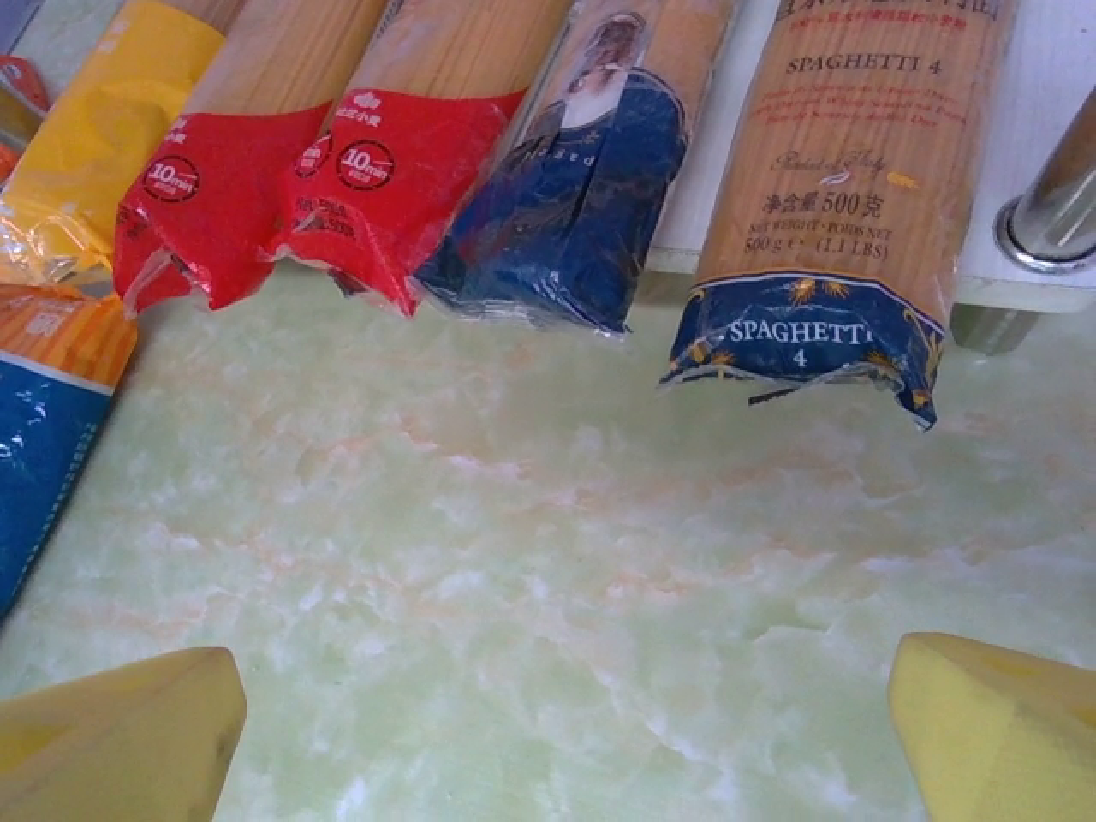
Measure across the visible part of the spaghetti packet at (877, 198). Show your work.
Actual size: about 7.3 cm
Edges: (728, 169), (968, 216)
Size in the image = sqrt((968 - 728)^2 + (216 - 169)^2) = 245 px
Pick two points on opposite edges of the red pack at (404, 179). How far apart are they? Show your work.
Actual size: about 5.5 cm
Edges: (323, 138), (457, 206)
Size in the image = sqrt((457 - 323)^2 + (206 - 138)^2) = 150 px
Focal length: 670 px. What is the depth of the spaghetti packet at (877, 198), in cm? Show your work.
Depth = focal length * actual size / size in the image = 670 * 7.3 / 245 = 20.0 cm
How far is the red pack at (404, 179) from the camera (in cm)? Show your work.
Depth = focal length * actual size / size in the image = 670 * 5.5 / 150 = 24.6 cm
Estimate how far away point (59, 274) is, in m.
0.296
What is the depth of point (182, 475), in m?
0.350
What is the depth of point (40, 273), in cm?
29.8
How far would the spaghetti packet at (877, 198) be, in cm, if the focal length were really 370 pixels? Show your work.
Depth = focal length * actual size / size in the image = 370 * 7.3 / 245 = 11.0 cm
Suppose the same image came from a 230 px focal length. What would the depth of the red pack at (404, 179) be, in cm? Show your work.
Depth = focal length * actual size / size in the image = 230 * 5.5 / 150 = 8.4 cm
